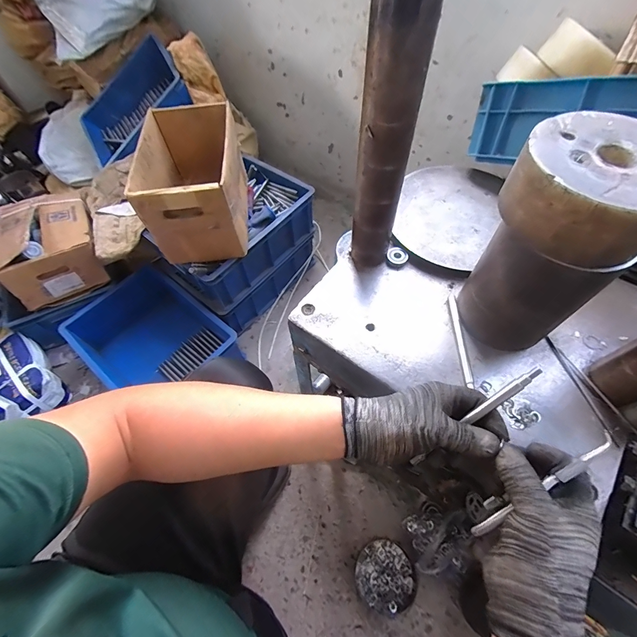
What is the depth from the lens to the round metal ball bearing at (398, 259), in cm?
56.3
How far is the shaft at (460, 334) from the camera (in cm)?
48.7
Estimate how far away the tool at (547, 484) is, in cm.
28.9
